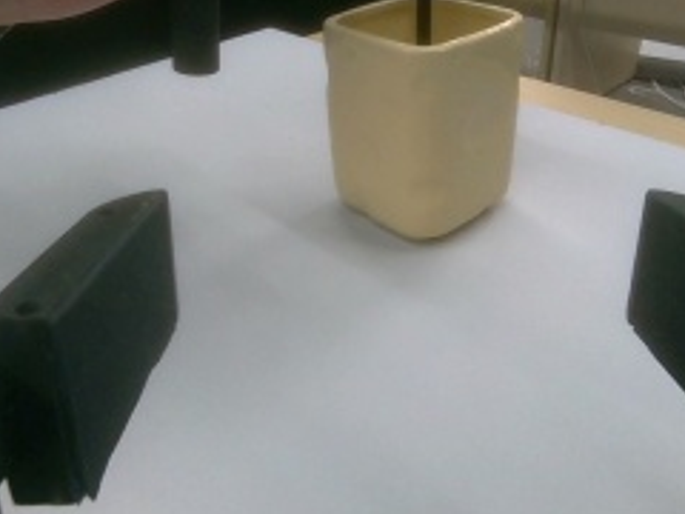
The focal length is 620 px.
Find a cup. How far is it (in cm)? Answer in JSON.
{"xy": [423, 98], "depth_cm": 28.8}
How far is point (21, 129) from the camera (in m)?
0.490
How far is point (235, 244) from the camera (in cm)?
34.5
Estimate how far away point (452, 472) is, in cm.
21.8
